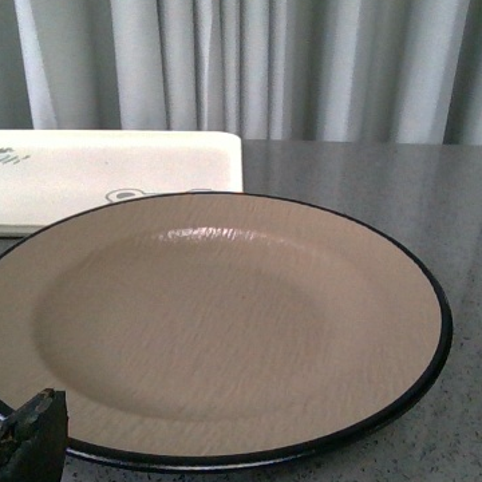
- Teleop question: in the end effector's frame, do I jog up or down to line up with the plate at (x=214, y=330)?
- Down.
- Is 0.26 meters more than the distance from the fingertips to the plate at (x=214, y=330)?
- Yep.
